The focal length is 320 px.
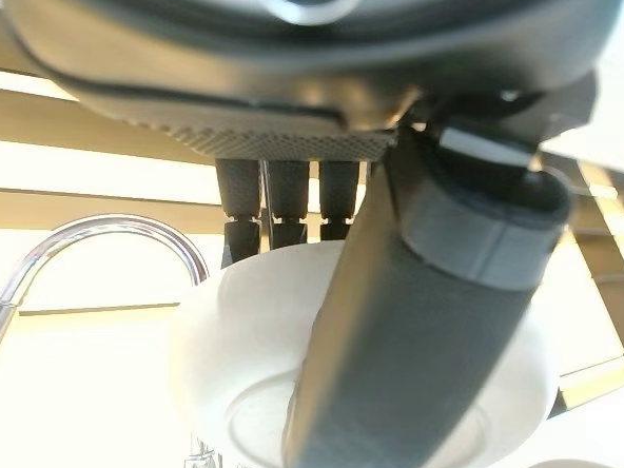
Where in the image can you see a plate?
(259, 337)

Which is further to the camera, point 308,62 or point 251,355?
point 251,355

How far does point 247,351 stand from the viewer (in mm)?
104

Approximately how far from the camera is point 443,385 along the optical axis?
0.196 ft

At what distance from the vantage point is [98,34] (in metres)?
0.048

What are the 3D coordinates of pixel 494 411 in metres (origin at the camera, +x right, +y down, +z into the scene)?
(0.071, 0.069, 0.119)

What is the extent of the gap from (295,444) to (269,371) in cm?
2.9

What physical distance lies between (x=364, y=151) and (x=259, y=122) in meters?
0.028

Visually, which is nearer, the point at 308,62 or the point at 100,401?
the point at 308,62

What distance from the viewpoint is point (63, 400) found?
402 millimetres

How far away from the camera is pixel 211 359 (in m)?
0.109

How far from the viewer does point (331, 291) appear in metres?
0.074

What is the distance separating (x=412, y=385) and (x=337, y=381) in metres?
0.015

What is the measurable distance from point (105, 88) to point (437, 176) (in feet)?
0.185

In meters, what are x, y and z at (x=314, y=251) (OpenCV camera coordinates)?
(0.001, 0.006, 0.103)

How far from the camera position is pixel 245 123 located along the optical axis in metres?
0.066

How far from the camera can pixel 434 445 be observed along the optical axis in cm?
6.7

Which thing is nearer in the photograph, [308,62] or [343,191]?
[308,62]
